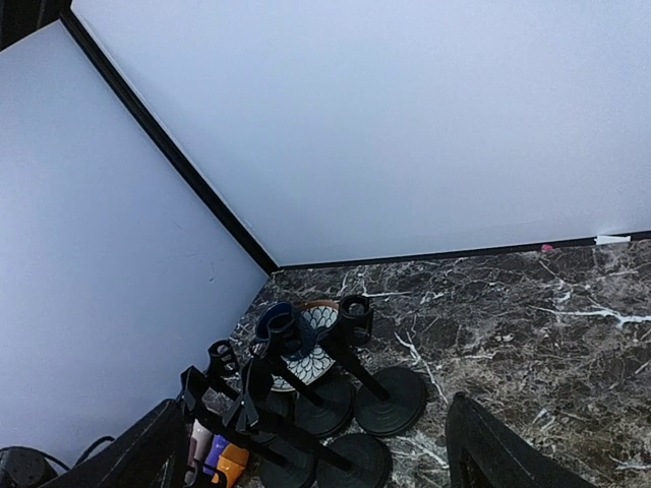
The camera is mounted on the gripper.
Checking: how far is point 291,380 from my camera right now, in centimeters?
Around 47.2 cm.
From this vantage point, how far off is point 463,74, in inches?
Point 463,74 sits about 15.9 in away.
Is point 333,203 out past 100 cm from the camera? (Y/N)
N
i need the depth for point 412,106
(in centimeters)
Point 412,106 sits about 47.8 cm away.
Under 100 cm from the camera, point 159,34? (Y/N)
Y
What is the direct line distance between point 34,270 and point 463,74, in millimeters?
Estimated: 856 mm.
